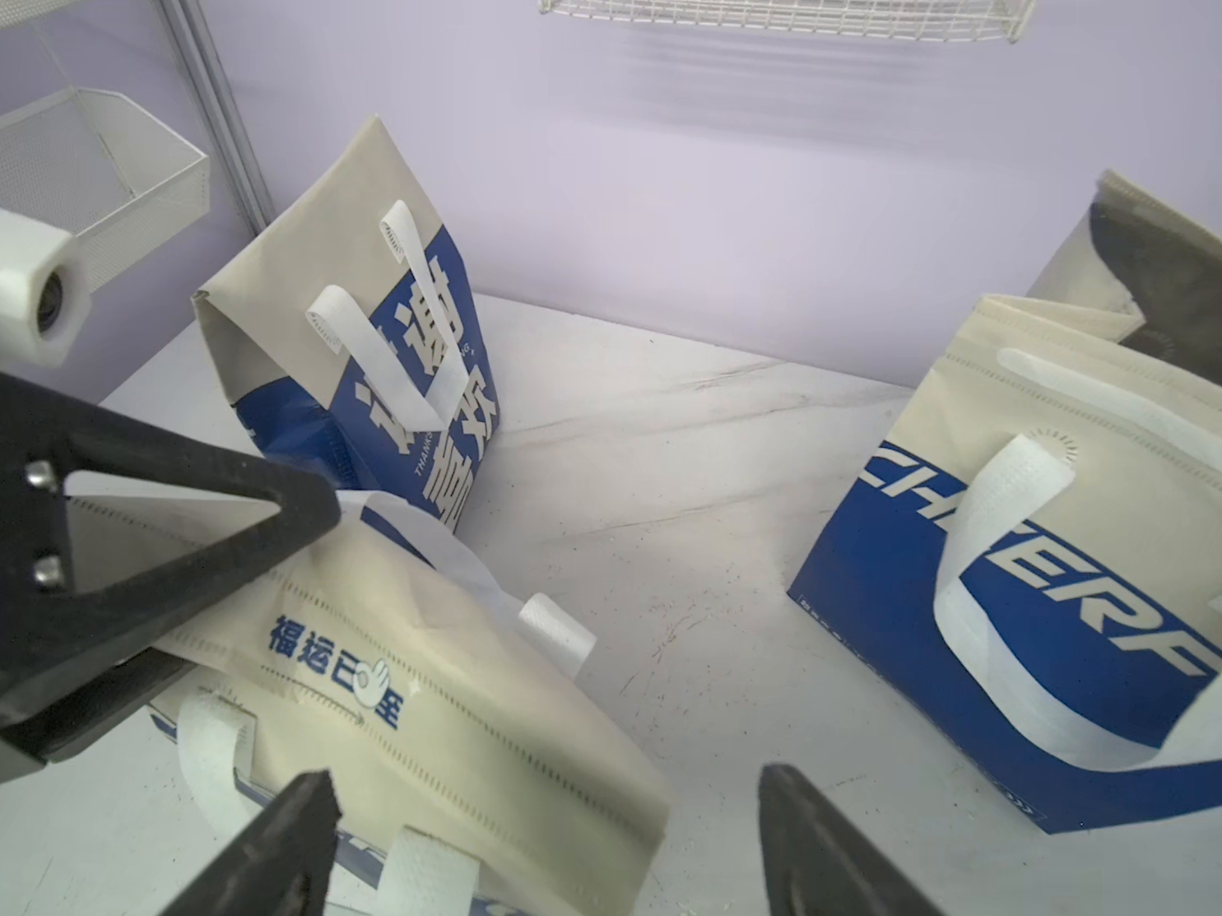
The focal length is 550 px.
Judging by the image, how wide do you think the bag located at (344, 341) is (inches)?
7.7
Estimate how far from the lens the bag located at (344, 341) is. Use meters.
0.324
